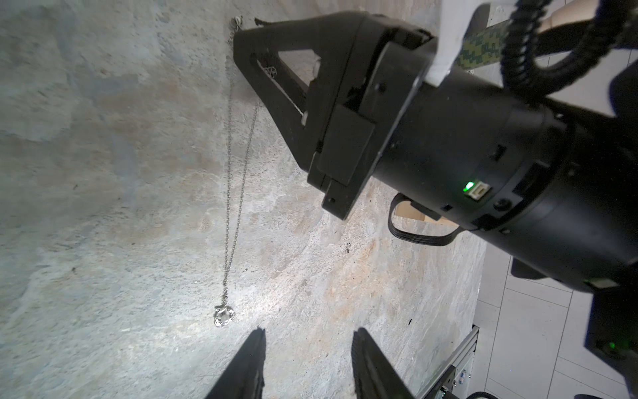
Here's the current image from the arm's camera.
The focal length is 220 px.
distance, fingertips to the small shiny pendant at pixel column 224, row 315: 9 centimeters
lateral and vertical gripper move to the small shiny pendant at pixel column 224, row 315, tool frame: left 6 centimeters / down 5 centimeters
